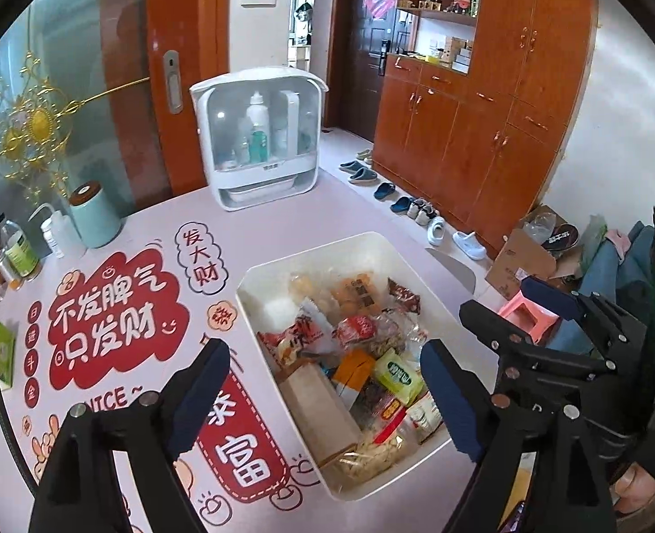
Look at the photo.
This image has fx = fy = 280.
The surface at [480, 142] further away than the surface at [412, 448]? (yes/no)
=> yes
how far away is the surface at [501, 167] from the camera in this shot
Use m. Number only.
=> 1.36
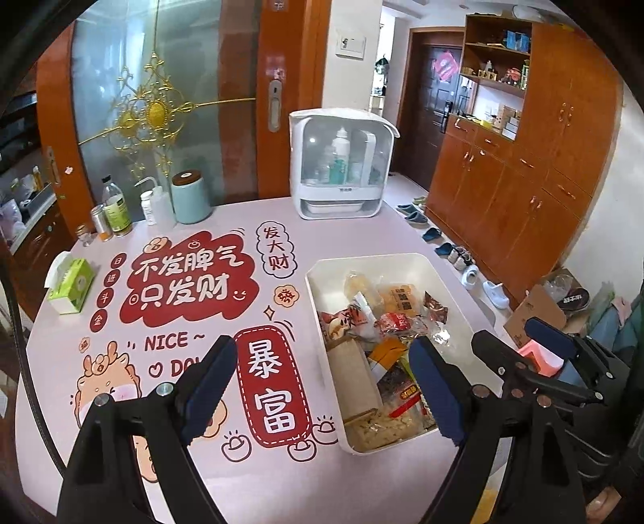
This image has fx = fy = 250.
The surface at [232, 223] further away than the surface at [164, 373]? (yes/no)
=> yes
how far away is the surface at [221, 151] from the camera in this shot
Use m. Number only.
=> 0.66
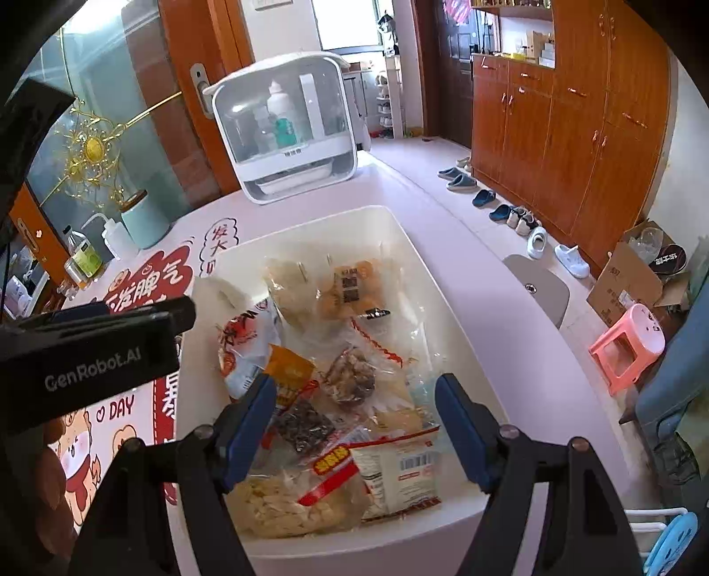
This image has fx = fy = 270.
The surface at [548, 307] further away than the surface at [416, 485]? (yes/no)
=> yes
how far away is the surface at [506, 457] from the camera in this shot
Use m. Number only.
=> 0.06
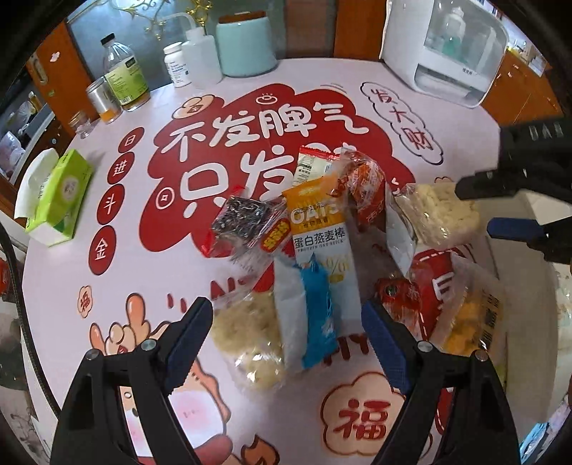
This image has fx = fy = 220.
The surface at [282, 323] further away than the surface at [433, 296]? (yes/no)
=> no
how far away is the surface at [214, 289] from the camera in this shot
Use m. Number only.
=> 0.18
